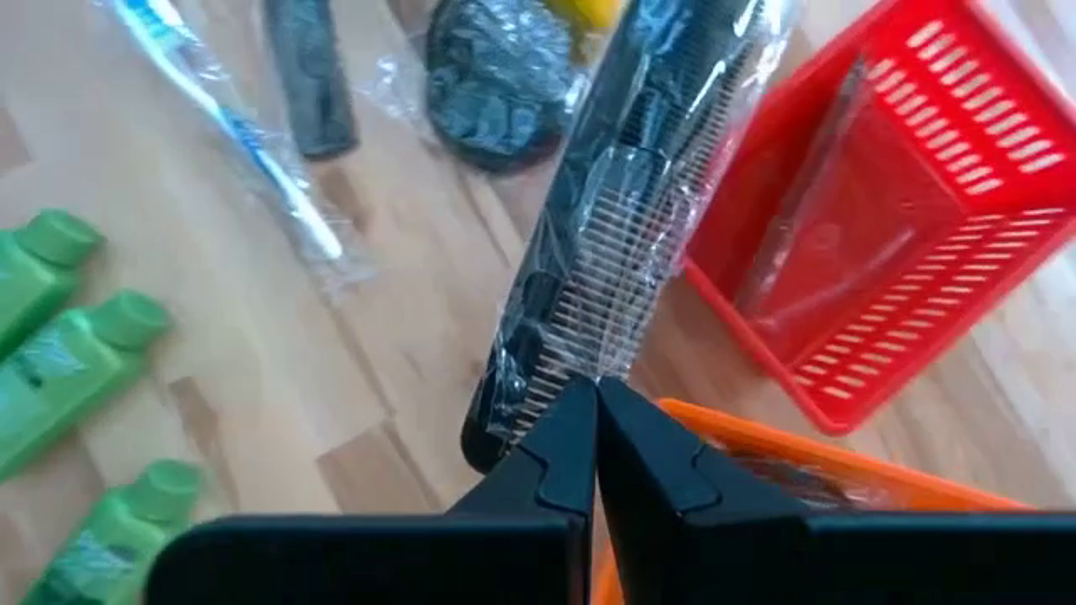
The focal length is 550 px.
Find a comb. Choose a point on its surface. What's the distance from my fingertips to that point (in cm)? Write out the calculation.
Where the fingertips would meet: pixel (602, 397), depth ≈ 10.9 cm
Comb: pixel (636, 177), depth ≈ 11.4 cm
Forward = object depth - fingertip depth = 11.4 - 10.9 = 0.5 cm
Right of the fingertips ≈ 0.8 cm
Down from the fingertips ≈ -4.5 cm
Straight-line distance = sqrt(forward^2 + right^2 + down^2) = sqrt(0.5^2 + 0.8^2 + (-4.5)^2) = 4.6 cm
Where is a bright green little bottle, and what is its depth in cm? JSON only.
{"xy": [46, 249], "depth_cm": 23.0}
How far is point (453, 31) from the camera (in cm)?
25.2
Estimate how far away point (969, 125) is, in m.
0.229
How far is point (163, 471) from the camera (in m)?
0.234
